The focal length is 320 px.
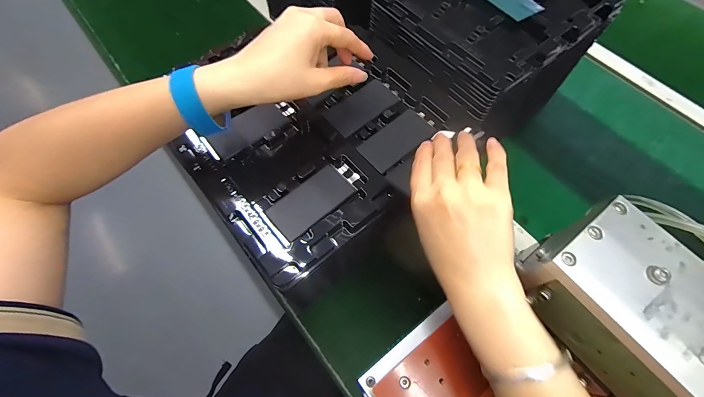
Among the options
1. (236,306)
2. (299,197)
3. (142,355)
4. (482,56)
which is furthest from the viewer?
(236,306)

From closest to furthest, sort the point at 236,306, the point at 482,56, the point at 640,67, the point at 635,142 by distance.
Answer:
the point at 482,56 < the point at 635,142 < the point at 640,67 < the point at 236,306

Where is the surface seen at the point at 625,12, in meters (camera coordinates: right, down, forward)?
(0.584, -0.397, 0.690)

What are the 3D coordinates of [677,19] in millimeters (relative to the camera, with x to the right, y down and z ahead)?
(689, -378, 683)

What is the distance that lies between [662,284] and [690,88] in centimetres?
66.0

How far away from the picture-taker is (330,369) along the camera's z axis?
1.331ft

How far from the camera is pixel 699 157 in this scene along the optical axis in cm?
52.9

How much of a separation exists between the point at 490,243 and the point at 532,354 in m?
0.07

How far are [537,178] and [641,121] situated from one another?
22.2cm

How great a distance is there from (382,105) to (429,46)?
0.345ft

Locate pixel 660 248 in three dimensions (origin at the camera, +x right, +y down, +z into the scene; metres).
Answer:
(0.205, 0.033, 0.215)

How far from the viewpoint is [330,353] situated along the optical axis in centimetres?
41.1

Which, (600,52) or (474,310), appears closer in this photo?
(474,310)

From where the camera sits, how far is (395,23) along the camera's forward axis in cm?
41.9

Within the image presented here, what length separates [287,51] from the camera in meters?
0.27

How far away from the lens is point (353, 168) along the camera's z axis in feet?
1.11

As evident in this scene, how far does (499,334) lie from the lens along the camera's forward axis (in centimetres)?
21.8

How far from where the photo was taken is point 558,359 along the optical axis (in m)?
0.21

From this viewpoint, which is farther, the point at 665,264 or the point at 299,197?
the point at 299,197

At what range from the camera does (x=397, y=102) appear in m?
0.38

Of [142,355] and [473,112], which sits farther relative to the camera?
[142,355]

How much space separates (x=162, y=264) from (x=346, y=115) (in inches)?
22.91

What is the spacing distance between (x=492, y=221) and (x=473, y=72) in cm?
21.6
